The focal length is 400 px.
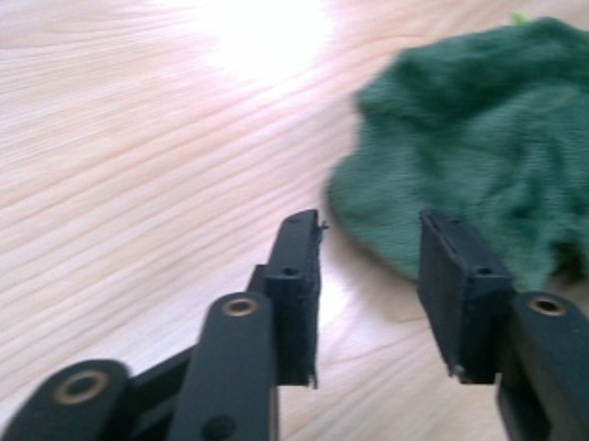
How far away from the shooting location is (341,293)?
0.16 m

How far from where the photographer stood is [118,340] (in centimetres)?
15.0

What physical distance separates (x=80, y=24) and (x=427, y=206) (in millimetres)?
222

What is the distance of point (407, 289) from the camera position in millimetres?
163

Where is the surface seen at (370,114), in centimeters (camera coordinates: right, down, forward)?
(2.9, -4.0, 14.9)

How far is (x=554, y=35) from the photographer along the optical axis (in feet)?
0.55

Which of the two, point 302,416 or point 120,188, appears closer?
point 302,416

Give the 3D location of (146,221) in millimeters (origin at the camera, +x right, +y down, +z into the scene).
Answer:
(-62, 0, 175)

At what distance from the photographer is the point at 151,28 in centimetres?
23.9

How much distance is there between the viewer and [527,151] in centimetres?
15.0

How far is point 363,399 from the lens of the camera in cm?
14.2

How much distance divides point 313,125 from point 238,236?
7.3 cm

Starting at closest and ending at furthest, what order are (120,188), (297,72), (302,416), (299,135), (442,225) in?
(442,225) → (302,416) → (120,188) → (299,135) → (297,72)

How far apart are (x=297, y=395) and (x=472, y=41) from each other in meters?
0.16

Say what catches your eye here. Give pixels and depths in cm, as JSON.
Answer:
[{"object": "cloth", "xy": [547, 157], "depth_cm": 14.7}]

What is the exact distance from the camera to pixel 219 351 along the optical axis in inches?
2.43

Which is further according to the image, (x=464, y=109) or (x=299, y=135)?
(x=299, y=135)
